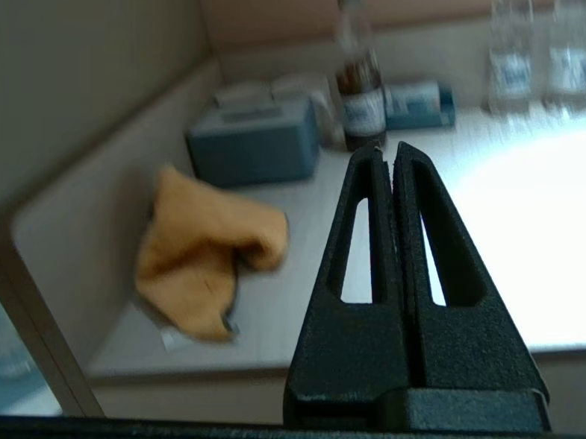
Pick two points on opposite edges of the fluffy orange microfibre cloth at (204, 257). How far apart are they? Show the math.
Actual span ≈ 14.6 cm
Opposite edges: (176, 325), (231, 193)
Span in the image = √((231 - 176)² + (325 - 193)²) = 143 px
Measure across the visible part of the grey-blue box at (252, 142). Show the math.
Actual span ≈ 10.8 cm
Opposite edges: (249, 109), (258, 184)
Span in the image = √((258 - 249)² + (184 - 109)²) = 76 px
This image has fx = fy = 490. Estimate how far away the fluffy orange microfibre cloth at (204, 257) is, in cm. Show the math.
Distance = focal length · actual span / span in the image = 490 · 14.6 / 143 = 50.0 cm
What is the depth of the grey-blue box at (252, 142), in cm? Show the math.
Distance = focal length · actual span / span in the image = 490 · 10.8 / 76 = 69.6 cm
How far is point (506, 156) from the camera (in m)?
0.664
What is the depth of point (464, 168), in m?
0.649
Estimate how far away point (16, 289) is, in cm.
36.6
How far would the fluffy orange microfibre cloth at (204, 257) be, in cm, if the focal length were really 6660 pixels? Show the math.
Distance = focal length · actual span / span in the image = 6660 · 14.6 / 143 = 680.0 cm
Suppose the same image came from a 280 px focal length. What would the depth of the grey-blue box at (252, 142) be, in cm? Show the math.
Distance = focal length · actual span / span in the image = 280 · 10.8 / 76 = 39.8 cm
